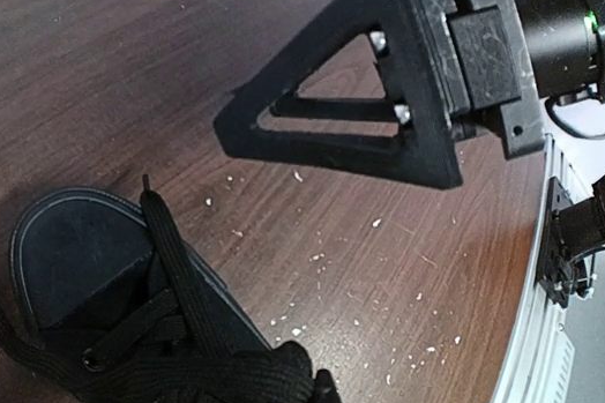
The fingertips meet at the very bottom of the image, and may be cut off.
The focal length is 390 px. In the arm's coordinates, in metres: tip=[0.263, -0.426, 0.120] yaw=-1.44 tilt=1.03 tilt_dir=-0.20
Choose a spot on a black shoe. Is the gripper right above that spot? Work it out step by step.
Black shoe: at (136, 329)
Going straight down, the gripper lands at: (239, 386)
Gap right in the picture ≈ -0.040 m
Gap up in the picture ≈ 0.018 m
Picture right, in the arm's axes = (cos(yaw), sin(yaw)) = (cos(-1.44), sin(-1.44)) = (0.130, -0.991)
Picture up, in the arm's axes = (-sin(yaw), cos(yaw)) = (0.991, 0.130)
Move = gap right * picture right + gap up * picture up = -0.040 * (0.130, -0.991) + 0.018 * (0.991, 0.130) = (0.013, 0.042) m
Goal = tip + move = (0.263, -0.426) + (0.013, 0.042) = (0.276, -0.384) m
Length of the move = sqrt(0.013^2 + 0.042^2) = 0.044 m
Lined up (within 0.02 m)? 0.044 >= 0.02, so no
